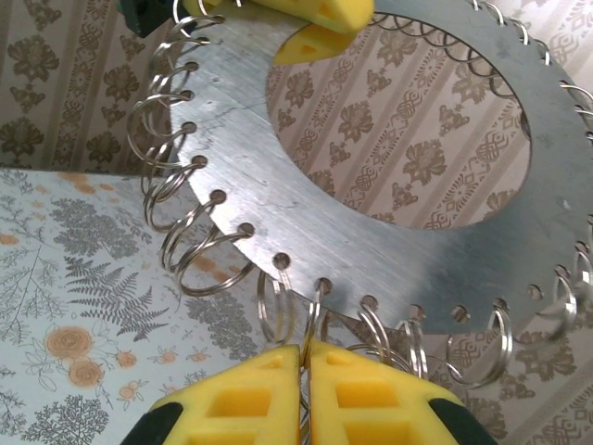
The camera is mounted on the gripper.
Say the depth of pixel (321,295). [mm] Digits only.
84
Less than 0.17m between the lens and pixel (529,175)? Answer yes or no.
Yes
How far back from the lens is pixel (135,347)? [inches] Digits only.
15.4
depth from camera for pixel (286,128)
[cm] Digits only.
71.7
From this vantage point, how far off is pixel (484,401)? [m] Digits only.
0.526
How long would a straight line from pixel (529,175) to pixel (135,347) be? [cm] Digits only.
40.4
